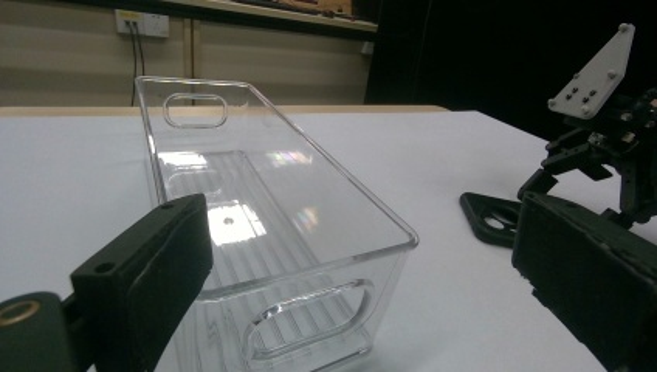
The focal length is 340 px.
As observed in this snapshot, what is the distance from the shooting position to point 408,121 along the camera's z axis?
57.2cm

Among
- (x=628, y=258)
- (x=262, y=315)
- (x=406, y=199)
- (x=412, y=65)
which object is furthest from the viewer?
(x=412, y=65)

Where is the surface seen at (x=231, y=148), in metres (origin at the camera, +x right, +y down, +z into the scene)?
(-0.102, -0.039, 0.351)

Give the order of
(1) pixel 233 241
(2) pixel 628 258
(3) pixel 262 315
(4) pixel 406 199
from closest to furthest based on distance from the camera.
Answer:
1. (2) pixel 628 258
2. (3) pixel 262 315
3. (1) pixel 233 241
4. (4) pixel 406 199

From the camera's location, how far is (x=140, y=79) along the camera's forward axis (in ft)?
0.901

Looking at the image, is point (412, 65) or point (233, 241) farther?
point (412, 65)

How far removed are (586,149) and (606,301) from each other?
0.316 meters

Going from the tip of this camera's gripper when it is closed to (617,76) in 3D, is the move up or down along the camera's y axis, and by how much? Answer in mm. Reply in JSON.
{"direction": "up", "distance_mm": 94}

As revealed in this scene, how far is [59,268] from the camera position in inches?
7.77

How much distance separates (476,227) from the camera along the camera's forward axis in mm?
296

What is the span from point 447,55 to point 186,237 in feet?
4.991

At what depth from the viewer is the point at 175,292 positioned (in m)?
0.072

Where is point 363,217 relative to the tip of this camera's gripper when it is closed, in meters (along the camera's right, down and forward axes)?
(0.009, 0.010, 0.065)

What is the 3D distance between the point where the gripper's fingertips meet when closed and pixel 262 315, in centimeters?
5.3

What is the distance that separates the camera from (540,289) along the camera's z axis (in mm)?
86

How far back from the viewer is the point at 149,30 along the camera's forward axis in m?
1.260

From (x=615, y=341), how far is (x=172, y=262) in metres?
0.090

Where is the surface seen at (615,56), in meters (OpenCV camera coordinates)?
(0.232, -0.105, 0.270)

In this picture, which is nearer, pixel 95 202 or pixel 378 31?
pixel 95 202

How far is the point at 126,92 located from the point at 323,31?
2.689 ft

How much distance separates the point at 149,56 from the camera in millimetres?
1321

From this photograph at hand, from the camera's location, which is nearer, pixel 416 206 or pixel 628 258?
pixel 628 258

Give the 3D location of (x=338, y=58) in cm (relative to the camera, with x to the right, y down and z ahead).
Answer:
(5.2, -70.3, 185.0)

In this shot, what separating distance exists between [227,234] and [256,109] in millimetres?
121

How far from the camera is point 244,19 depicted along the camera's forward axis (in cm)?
112.8

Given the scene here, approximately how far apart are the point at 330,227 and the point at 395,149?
0.872ft

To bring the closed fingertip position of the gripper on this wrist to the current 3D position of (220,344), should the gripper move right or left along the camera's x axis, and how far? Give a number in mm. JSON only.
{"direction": "left", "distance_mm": 49}
